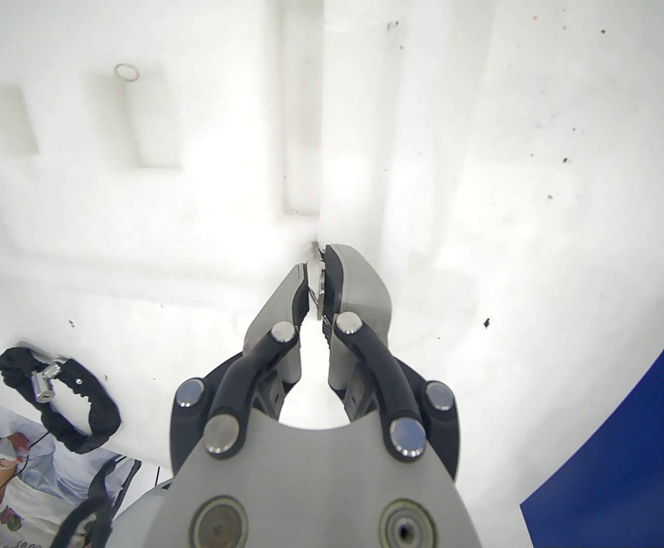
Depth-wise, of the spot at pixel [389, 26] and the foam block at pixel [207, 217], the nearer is the spot at pixel [389, 26].
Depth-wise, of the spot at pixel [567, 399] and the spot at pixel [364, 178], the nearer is the spot at pixel [364, 178].
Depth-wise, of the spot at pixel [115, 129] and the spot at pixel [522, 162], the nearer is the spot at pixel [522, 162].
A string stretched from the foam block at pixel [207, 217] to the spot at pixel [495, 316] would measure 8.5 in.
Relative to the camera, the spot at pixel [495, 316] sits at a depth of 6.7 in.
